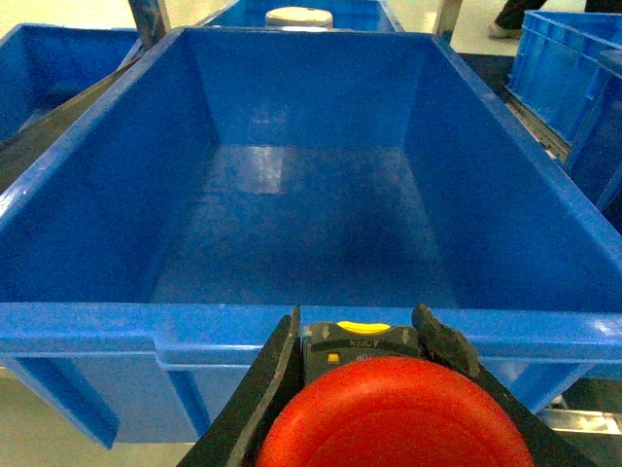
measured depth of the point at (117, 130): 33 cm
the red button at (394, 413) distance from viewpoint: 6 cm
measured depth of the point at (559, 169): 27 cm
the point at (455, 372) depth from viewpoint: 7 cm
direct distance the red button at (394, 413)–the point at (402, 71): 57 cm
distance to the point at (402, 71) minus distance to the point at (470, 432): 49 cm
depth reading for the point at (196, 179): 54 cm
the point at (212, 431) depth estimate: 6 cm
